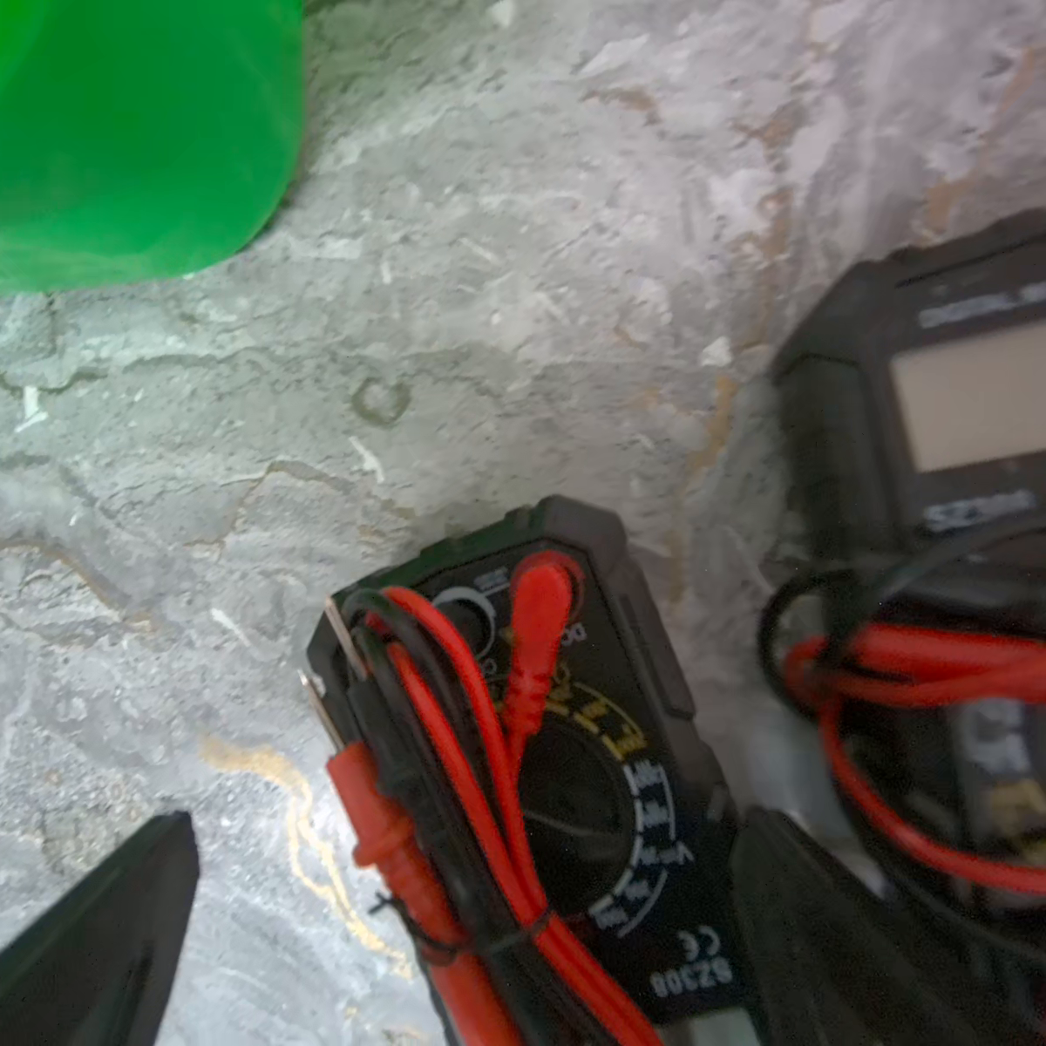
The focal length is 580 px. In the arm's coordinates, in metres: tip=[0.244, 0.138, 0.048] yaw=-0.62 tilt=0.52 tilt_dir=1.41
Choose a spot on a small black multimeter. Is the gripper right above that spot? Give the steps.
Small black multimeter: pixel (582, 845)
Spot straight below the gripper: (473, 849)
Offset right in the image: about 0.017 m
Offset up in the image: about 0.000 m
Image right, in the arm's axes = (cos(yaw), sin(yaw)) = (cos(-0.62), sin(-0.62)) = (0.814, -0.581)
Image up, in the arm's axes = (-sin(yaw), cos(yaw)) = (0.581, 0.814)
Move = offset right * image right + offset up * image up = 0.017 * (0.814, -0.581) + 0.000 * (0.581, 0.814) = (0.014, -0.010) m
New position = tip + move = (0.244, 0.138) + (0.014, -0.010) = (0.258, 0.128) m
Distance to move = sqrt(0.014^2 + (-0.010)^2) = 0.017 m
Lined up (within 0.02 m)? 0.017 < 0.02, so yes
